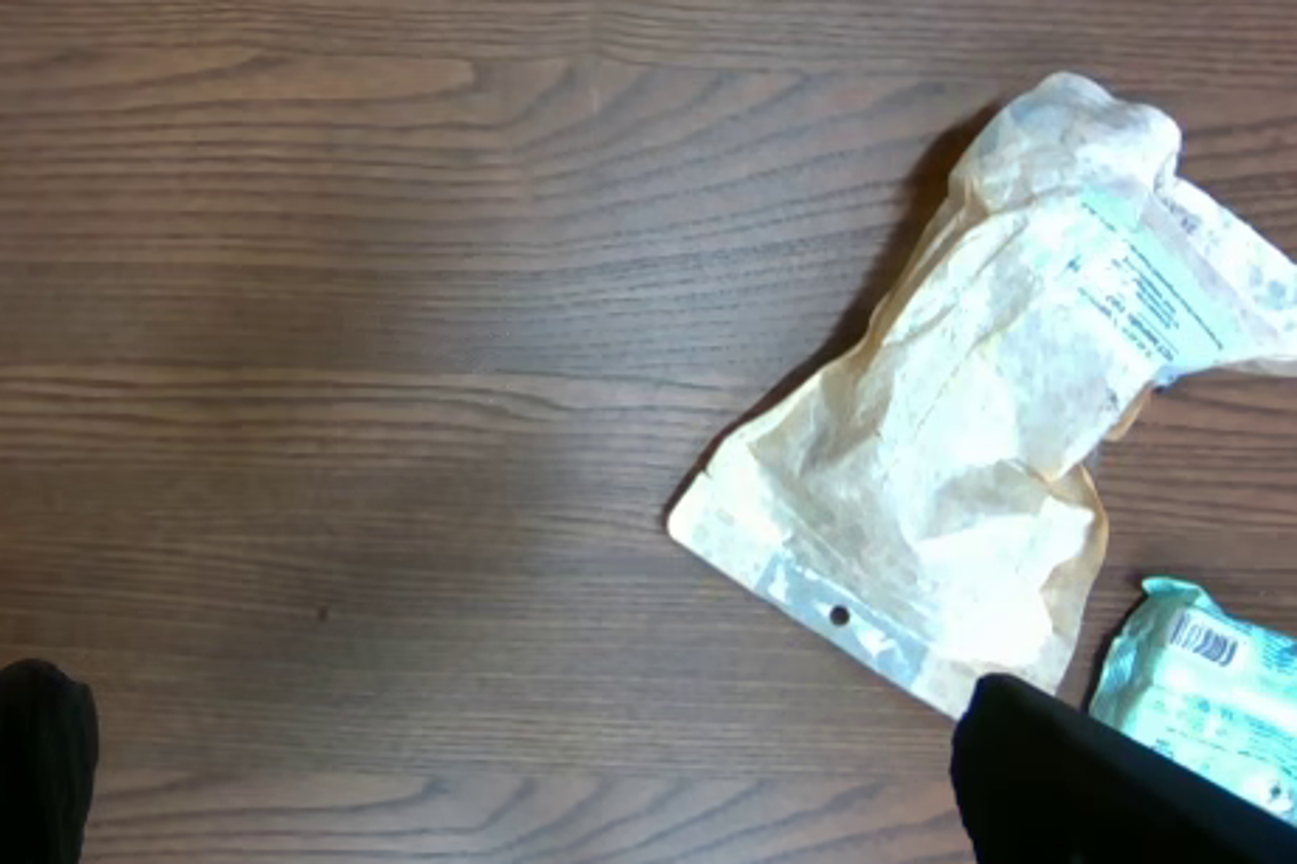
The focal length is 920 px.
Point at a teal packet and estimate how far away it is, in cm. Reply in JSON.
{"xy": [1222, 693], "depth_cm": 34.7}
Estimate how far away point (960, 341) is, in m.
0.323
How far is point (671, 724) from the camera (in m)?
0.368
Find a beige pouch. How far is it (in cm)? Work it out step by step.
Location: (890, 505)
Endpoints: (813, 629), (1214, 202)
Apparent size = √((1214 − 813)² + (629 − 202)²) = 586 px
True size ≈ 21.0 cm
Depth = focal length × true size ÷ apparent size = 920 × 21.0 ÷ 586 = 33.0 cm
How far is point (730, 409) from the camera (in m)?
0.365
